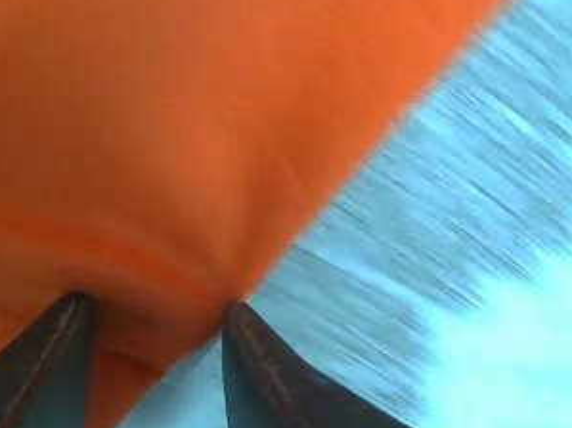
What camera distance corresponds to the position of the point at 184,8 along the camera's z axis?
0.127 m

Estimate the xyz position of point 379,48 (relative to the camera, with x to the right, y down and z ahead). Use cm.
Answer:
(1.6, -2.9, 13.8)

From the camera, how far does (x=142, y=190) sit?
0.136 meters

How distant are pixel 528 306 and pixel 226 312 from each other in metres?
0.072

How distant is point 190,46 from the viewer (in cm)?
12.9

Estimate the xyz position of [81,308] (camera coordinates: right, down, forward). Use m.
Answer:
(-0.037, 0.017, 0.134)

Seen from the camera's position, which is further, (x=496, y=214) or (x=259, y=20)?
(x=496, y=214)

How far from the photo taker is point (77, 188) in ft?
0.441

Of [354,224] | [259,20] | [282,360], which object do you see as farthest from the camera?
[354,224]

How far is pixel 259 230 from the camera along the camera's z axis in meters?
0.147

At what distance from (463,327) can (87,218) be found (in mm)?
85

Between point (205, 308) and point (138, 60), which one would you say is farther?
point (205, 308)

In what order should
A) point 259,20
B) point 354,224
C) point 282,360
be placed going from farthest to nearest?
point 354,224
point 259,20
point 282,360

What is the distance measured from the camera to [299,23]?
0.133 m

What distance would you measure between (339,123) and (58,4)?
55mm

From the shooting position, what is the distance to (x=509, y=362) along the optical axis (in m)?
0.177

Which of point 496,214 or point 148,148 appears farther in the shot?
point 496,214

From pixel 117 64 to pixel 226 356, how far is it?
0.179 ft

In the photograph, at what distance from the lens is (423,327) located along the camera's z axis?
16.7 cm

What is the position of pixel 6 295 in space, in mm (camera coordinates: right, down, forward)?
(-54, 16, 139)

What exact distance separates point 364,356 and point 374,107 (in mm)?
56

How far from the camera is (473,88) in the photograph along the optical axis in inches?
5.74

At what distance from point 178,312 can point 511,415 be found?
0.280ft
